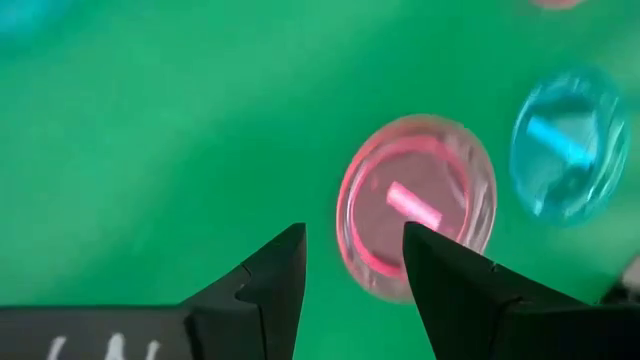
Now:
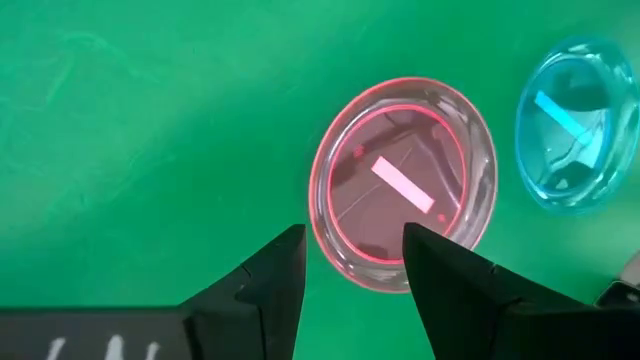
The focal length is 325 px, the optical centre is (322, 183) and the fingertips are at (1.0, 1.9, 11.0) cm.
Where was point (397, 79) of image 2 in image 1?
[408, 123]
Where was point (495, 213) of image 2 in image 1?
[497, 225]
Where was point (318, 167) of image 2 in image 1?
[345, 191]
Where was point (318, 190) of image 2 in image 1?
[344, 210]
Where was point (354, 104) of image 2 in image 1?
[373, 144]
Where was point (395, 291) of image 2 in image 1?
[409, 295]
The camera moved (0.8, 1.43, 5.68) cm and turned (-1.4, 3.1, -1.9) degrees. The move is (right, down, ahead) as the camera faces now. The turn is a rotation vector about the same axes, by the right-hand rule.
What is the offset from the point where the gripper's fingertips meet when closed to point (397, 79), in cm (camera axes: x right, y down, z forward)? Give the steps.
Same point in image 1: (408, 123)
Lens distortion: small
Without the rotation = (408, 123) rotated by (1.4, -3.1, 1.9) degrees = (392, 118)
Shift in y = 118 - 79 = 39 px
Pixels from centre = 118 - 183 = -65 px
Depth = (focal length · move down - pixels from centre · move ahead) / shift = (325 · 1.43 - (-65) · 5.68) / 39 = (464.75 - (-369.2)) / 39 = 833.95 / 39 = 21.4 cm
Right of the camera = (x - centre x) · depth / focal length = (397 - 322) · 21.4 / 325 = 4.9 cm
Down from the camera = (y - centre y) · depth / focal length = (79 - 183) · 21.4 / 325 = -6.8 cm
Offset = (right, down, depth) - fingertips = (4.9, -6.8, 21.4) - (1.0, 1.9, 11.0) = (3.9, -8.7, 10.4) cm
Between the fingers? no
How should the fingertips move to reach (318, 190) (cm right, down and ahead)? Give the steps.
Same point in image 1: (344, 210)
Lens distortion: small, but the parallax is too slight for a reliable depth
Estimated depth ≈ 22.3 cm
Right of the camera = (x - centre x) · depth / focal length = (318 - 322) · 22.3 / 325 = -0.3 cm
Down from the camera = (y - centre y) · depth / focal length = (190 - 183) · 22.3 / 325 = 0.5 cm
Offset = (right, down, depth) - fingertips = (-0.3, 0.5, 22.3) - (1.0, 1.9, 11.0) = (-1.3, -1.4, 11.3) cm
Between the fingers? no
